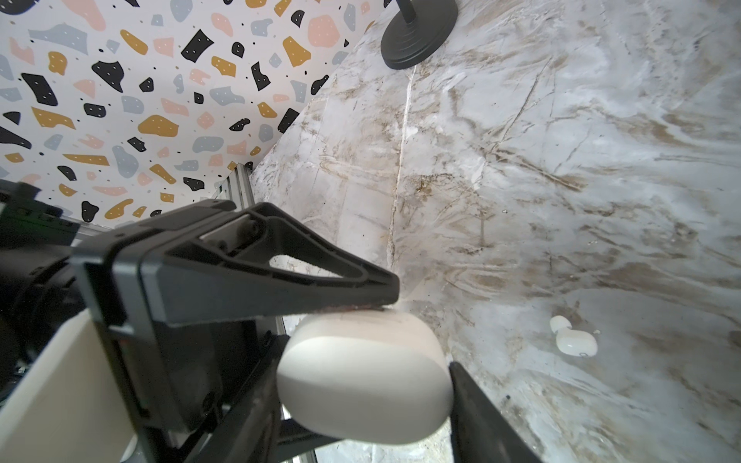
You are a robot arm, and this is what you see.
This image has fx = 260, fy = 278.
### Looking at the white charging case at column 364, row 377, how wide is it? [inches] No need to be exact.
2 in

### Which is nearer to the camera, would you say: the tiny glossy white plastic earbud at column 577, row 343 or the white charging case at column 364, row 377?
the white charging case

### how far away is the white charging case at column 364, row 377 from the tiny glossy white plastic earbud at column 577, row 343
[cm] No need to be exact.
17 cm

